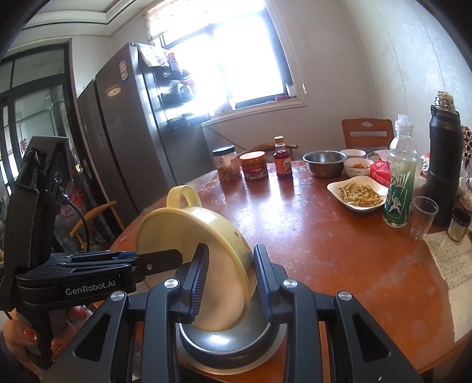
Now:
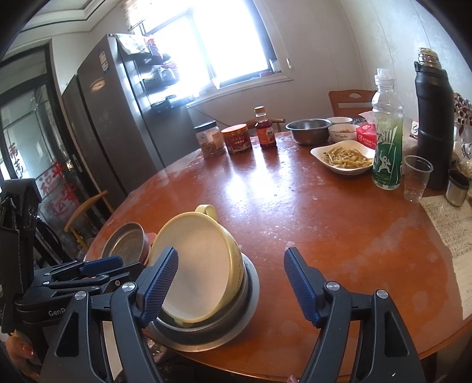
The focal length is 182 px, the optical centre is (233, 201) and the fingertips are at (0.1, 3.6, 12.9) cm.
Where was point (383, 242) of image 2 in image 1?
[389, 277]
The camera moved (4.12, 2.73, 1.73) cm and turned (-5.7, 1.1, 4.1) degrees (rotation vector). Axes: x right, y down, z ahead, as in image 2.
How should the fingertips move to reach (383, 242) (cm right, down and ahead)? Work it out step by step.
Match in image 1: (389, 277)
Lens distortion: too large to triangulate
Depth by eye ~ 19.3 cm
Right of the camera ~ 22.0 cm
Down from the camera ~ 5.9 cm
Offset = (right, down, depth) - fingertips = (22.0, 5.9, 19.3) - (0.1, 3.6, 12.9) = (21.9, 2.3, 6.4) cm
Between the fingers? no
